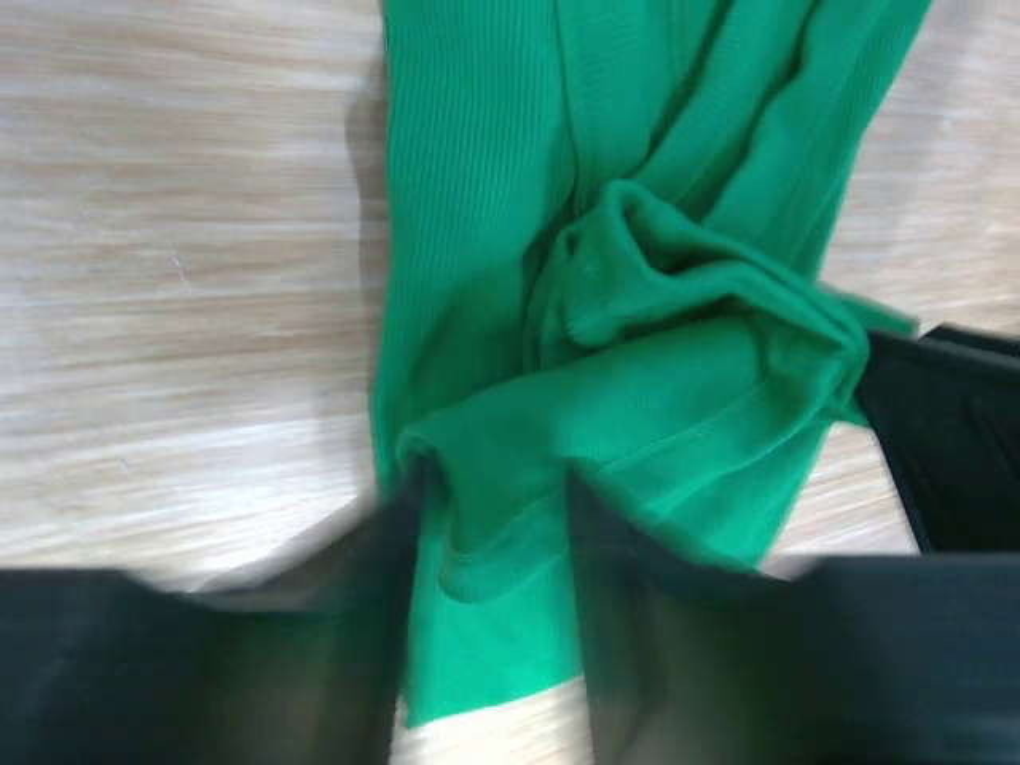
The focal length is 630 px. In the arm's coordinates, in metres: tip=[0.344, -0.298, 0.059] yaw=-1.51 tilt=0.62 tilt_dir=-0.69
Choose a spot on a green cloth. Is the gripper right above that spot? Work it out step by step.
Green cloth: at (622, 171)
Spot straight below the gripper: (497, 462)
Offset right in the image: about 0.049 m
Offset up in the image: about 0.062 m
Image right, in the arm's axes = (cos(yaw), sin(yaw)) = (cos(-1.51), sin(-1.51)) = (0.061, -0.998)
Image up, in the arm's axes = (-sin(yaw), cos(yaw)) = (0.998, 0.061)
Move = offset right * image right + offset up * image up = 0.049 * (0.061, -0.998) + 0.062 * (0.998, 0.061) = (0.065, -0.045) m
Goal = tip + move = (0.344, -0.298) + (0.065, -0.045) = (0.409, -0.343) m
Length of the move = sqrt(0.065^2 + (-0.045)^2) = 0.079 m
Lined up (within 0.02 m)? 0.079 >= 0.02, so no
